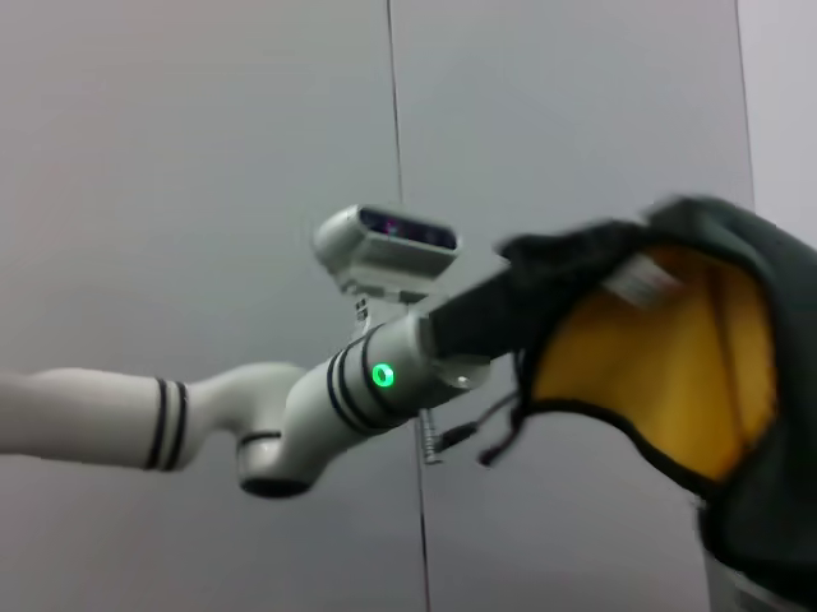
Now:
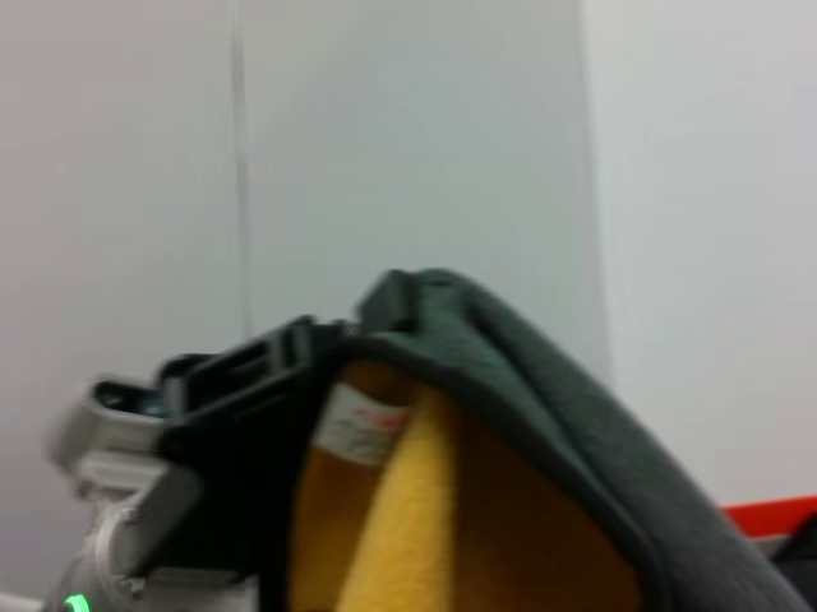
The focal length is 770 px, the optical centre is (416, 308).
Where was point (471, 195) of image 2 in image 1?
[630, 153]
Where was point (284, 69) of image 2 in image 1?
[450, 39]
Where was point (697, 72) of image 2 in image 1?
out of view
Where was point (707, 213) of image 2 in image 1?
out of view
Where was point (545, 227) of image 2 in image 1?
[707, 183]
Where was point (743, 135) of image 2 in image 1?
out of view
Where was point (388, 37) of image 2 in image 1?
out of view
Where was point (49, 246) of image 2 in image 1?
[251, 213]
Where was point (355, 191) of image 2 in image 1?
[515, 154]
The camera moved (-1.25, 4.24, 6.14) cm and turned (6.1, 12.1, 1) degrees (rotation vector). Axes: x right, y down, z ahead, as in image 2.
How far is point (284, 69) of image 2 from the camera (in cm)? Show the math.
In image 1: (450, 39)
Lens distortion: small
Corrected for the turn = (450, 39) rotated by (-6.1, -12.1, -1) degrees = (284, 126)
Shift in y = 126 - 69 = 57 px
Pixels from centre = 126 - 308 = -182 px
Depth = (focal length * move down - pixels from centre * move ahead) / shift = (770 * 4.24 - (-182) * 6.14) / 57 = (3264.8 - (-1117.48)) / 57 = 4382.28 / 57 = 76.9 cm
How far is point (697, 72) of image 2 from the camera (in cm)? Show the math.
In image 1: out of view, so can't triangulate
Estimated depth ≈ 73.4 cm
